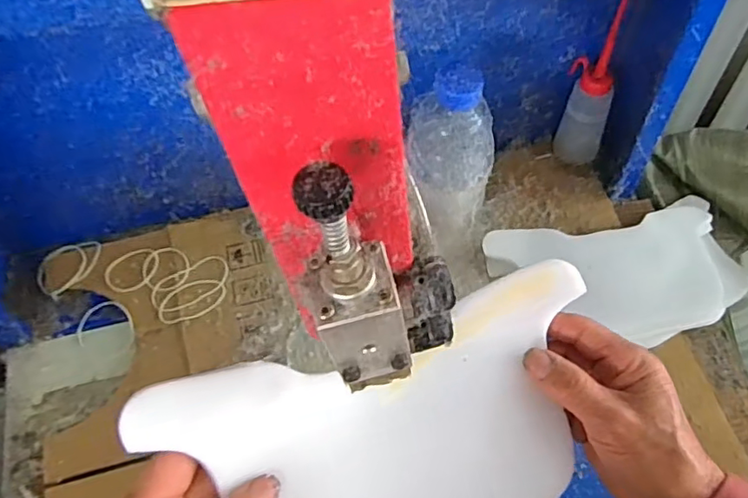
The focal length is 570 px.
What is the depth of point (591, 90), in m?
0.588
